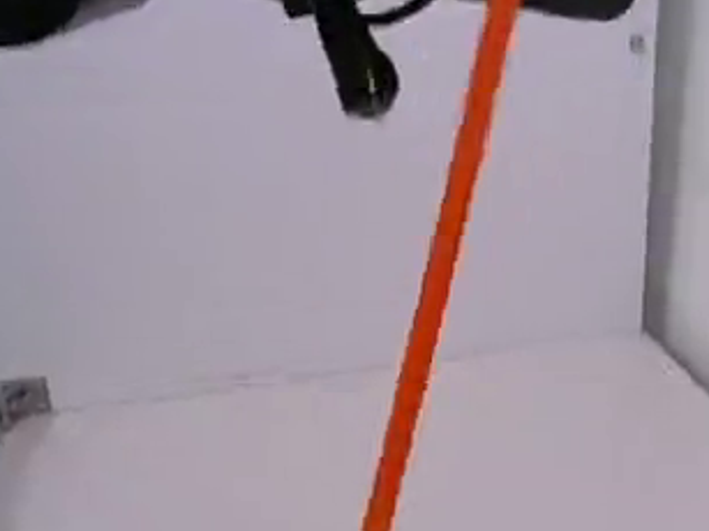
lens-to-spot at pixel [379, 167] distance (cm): 85.6
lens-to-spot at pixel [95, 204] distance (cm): 83.0
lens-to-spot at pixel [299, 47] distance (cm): 80.8
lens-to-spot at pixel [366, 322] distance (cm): 90.5
